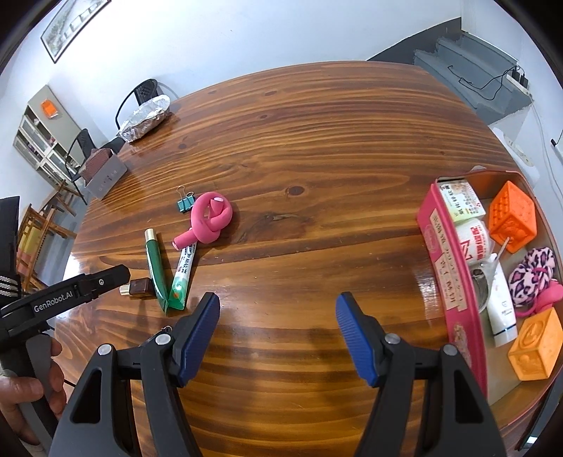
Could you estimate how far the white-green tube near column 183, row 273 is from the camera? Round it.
The camera is 9 inches from the white-green tube near column 183, row 273.
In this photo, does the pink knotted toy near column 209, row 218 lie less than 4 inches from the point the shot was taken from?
no
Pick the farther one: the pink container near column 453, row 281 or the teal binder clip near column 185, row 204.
The teal binder clip is further.
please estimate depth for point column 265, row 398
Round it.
Its depth is about 6 inches.
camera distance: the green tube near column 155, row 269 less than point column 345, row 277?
no
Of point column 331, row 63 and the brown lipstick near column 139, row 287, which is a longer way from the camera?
That's point column 331, row 63.
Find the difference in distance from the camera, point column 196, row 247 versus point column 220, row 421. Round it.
Looks like 4 inches.
